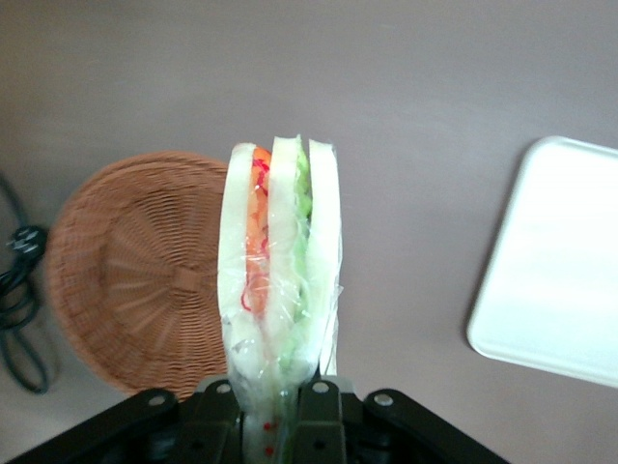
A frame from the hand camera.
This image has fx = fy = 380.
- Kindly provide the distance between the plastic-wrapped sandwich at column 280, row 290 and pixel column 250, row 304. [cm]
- Around 1.1 centimetres, point to point.
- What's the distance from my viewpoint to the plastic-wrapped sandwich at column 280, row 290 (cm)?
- About 12.6 centimetres.
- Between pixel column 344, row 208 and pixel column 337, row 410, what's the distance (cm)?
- Straight line: 34.7 centimetres.
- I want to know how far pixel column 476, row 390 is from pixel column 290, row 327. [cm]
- Roughly 45.2 centimetres.
